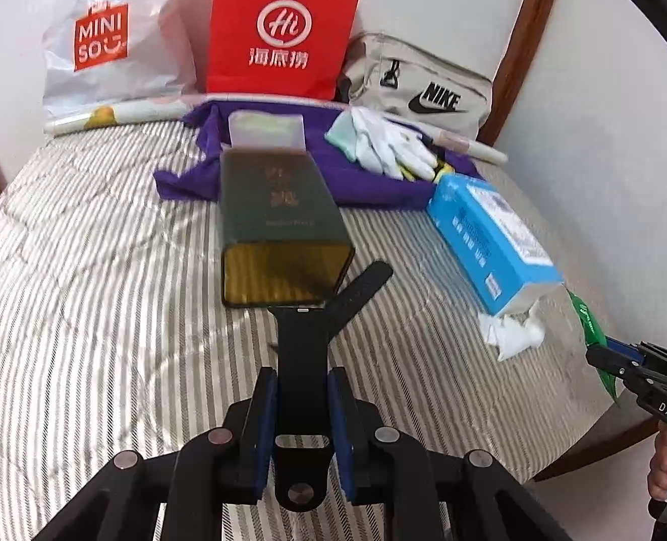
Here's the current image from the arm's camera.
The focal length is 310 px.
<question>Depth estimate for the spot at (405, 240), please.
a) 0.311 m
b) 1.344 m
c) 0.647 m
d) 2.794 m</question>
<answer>a</answer>
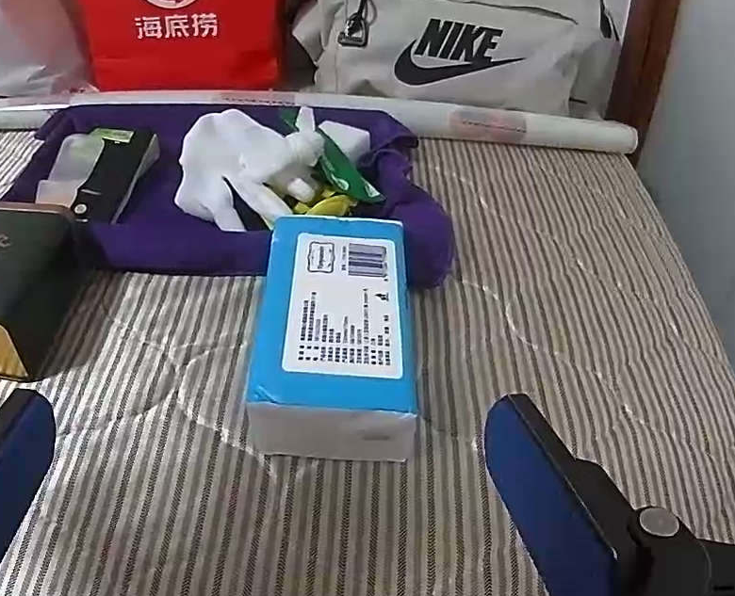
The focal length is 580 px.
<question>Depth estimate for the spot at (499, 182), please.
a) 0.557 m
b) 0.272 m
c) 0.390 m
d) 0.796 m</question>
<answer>a</answer>
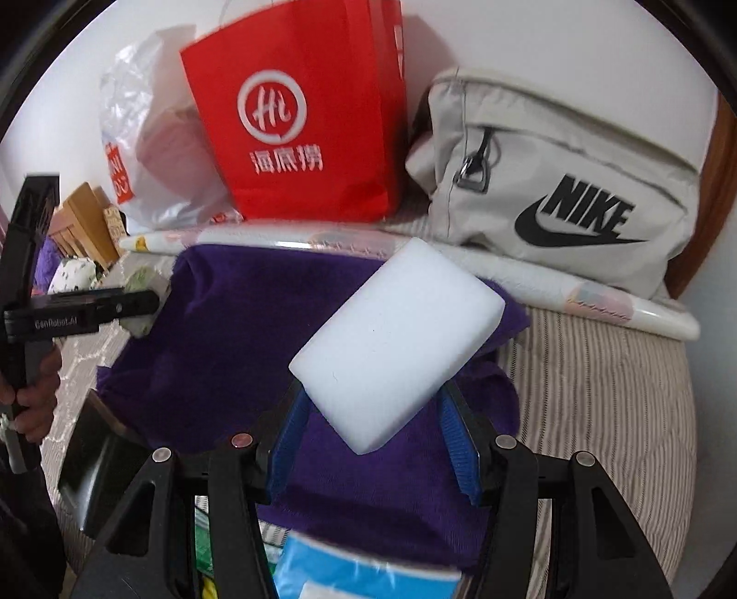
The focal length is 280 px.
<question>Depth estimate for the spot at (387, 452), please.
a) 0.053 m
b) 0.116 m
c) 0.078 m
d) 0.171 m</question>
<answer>d</answer>
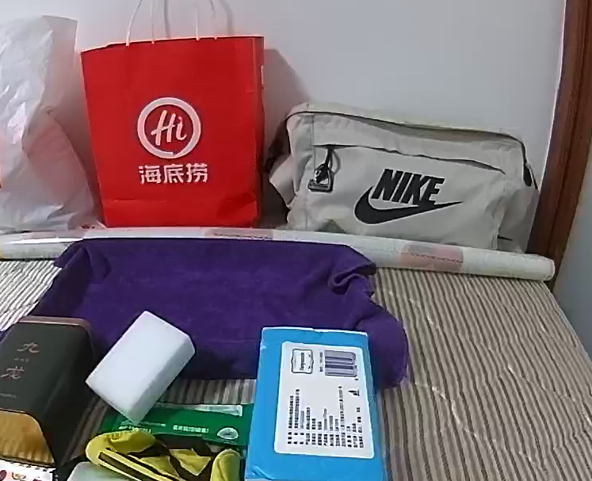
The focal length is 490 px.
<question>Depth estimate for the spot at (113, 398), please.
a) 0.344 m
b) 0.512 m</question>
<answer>a</answer>
